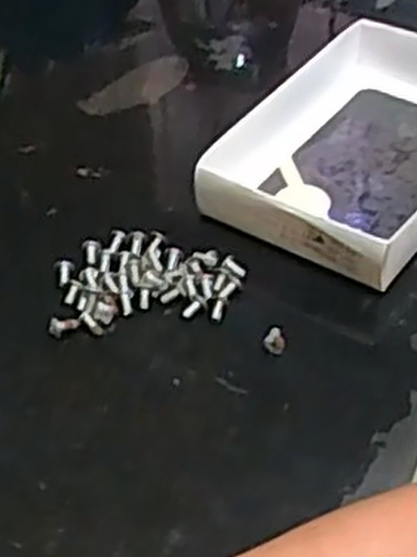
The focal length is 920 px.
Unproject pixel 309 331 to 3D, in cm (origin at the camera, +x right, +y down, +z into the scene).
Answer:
(5.7, 3.0, 52.2)

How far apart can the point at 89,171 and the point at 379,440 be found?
0.272m

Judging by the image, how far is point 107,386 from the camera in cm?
49.6

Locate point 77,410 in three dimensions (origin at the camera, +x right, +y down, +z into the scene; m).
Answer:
(-0.069, 0.070, 0.485)

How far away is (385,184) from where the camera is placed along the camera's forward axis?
0.614 m

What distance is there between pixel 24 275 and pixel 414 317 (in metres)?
0.231

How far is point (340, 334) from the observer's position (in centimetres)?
52.4

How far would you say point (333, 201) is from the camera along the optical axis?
0.598m

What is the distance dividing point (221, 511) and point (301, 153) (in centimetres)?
27.9

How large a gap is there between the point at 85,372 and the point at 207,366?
0.067m

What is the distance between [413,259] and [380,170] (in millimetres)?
88

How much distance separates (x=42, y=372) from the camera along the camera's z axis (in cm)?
50.8

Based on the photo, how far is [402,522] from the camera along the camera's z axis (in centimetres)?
36.7

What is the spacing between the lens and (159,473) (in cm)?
45.6

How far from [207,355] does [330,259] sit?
0.317ft

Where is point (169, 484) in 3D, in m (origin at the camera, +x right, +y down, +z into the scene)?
(-0.019, 0.102, 0.451)

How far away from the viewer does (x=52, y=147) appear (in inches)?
25.09

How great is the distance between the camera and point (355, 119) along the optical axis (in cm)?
65.6
